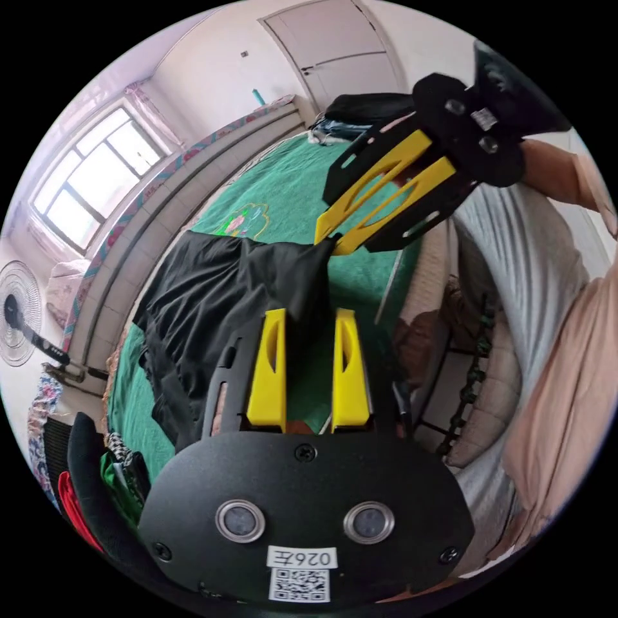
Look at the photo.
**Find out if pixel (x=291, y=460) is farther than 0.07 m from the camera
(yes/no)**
no

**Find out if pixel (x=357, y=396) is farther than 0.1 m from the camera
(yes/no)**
no

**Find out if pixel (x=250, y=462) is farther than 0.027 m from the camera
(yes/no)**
yes

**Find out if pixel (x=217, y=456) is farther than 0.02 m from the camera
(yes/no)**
yes

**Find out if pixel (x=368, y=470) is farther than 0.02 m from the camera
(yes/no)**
yes

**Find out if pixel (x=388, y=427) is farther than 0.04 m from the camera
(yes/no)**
yes

